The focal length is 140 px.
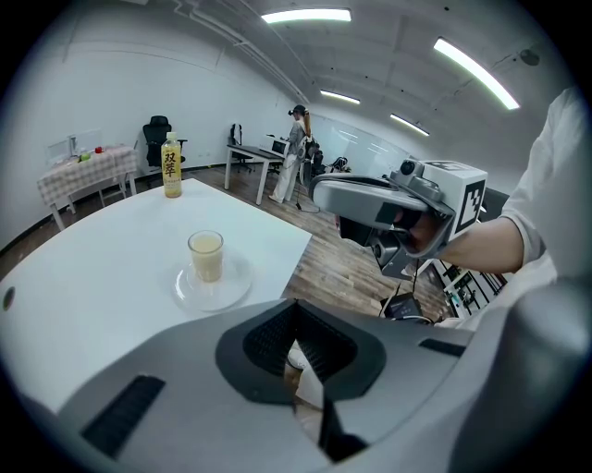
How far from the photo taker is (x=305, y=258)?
144.9cm

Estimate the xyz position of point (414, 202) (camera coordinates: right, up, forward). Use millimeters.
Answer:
(98, 27, 94)

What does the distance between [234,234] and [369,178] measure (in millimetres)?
322

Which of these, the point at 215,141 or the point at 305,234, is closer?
the point at 305,234

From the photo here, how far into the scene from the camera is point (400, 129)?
3.121m

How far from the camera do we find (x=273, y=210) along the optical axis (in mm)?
2070

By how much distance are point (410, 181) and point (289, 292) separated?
1106 mm

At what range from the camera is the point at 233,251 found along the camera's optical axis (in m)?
0.294

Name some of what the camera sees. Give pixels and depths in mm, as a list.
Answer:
- dish [222, 294]: 211 mm

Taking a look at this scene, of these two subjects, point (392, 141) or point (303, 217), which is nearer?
point (303, 217)

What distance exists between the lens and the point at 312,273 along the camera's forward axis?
130.6cm

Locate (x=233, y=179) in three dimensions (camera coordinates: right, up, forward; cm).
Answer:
(-128.2, 112.8, 259.9)

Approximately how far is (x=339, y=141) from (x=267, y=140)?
3169 mm

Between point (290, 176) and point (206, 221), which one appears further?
point (290, 176)

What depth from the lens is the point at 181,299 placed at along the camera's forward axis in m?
0.176

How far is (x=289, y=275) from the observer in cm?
29.6

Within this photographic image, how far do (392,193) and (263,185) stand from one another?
79.44 inches

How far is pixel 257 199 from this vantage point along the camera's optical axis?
2027mm
